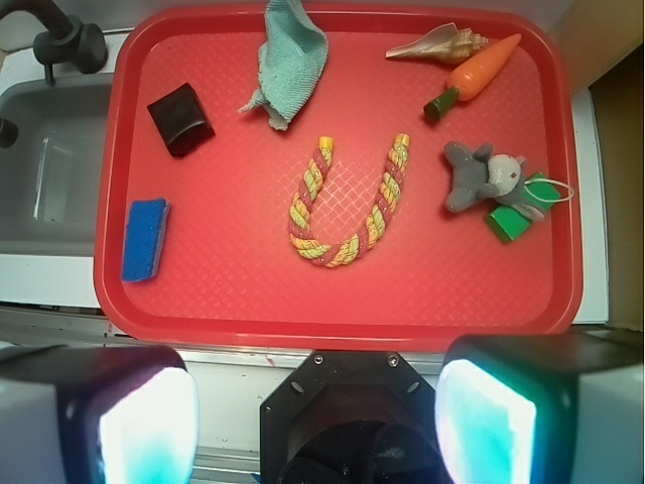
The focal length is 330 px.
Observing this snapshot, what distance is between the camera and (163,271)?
28.1cm

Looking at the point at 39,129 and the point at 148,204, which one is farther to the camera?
the point at 39,129

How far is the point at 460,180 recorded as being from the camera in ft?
0.860

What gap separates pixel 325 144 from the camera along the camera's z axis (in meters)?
0.271

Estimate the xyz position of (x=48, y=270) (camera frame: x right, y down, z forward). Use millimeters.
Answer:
(-242, 22, 297)

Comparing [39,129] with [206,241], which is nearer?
[206,241]

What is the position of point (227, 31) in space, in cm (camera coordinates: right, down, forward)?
(-7.4, -20.2, 30.1)

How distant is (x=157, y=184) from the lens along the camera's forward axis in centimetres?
28.9

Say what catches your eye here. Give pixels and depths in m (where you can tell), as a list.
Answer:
- red tray [332, 301]: 0.274 m
- black box [181, 119]: 0.271 m
- crumpled green cloth [286, 56]: 0.275 m
- striped rope [382, 210]
- green block [516, 216]: 0.267 m
- blue sponge [144, 237]: 0.271 m

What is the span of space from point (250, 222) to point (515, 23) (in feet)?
0.966

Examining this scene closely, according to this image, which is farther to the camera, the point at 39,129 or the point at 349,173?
the point at 39,129

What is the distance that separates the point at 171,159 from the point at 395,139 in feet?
0.638

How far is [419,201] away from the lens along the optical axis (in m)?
0.278

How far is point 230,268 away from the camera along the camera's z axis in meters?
0.280

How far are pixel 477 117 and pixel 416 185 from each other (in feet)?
0.275

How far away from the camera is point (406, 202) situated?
279 millimetres

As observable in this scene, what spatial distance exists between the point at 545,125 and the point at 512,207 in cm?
8.9

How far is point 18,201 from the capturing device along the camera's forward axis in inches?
13.39
